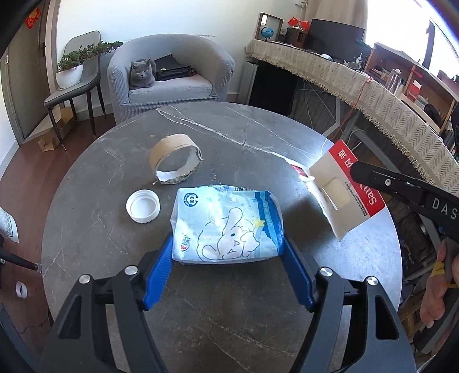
For the cat seen at 140,75 to get to the torn white-and-red cardboard package seen at 344,192, it must be dragged across the image to the right.
Carrying the grey armchair seen at 174,90 to the torn white-and-red cardboard package seen at 344,192 means a horizontal move to the right in the frame.
Carrying the cat seen at 140,75 to the blue-and-white tissue pack seen at 226,224 means a horizontal move to the right in the frame.
In order to be centred horizontally, the white bottle cap seen at 143,206 would have to be shifted to the right.
The vertical direction in the picture that takes the grey armchair seen at 174,90 to the white bottle cap seen at 143,206 is down.
the grey armchair seen at 174,90 is the destination; in depth from the camera, the white bottle cap seen at 143,206 goes farther
the depth move for the cat seen at 140,75 to reach the torn white-and-red cardboard package seen at 344,192, relative to the camera, is closer
the depth move for the grey armchair seen at 174,90 to reach the blue-and-white tissue pack seen at 226,224, relative to the camera, is closer
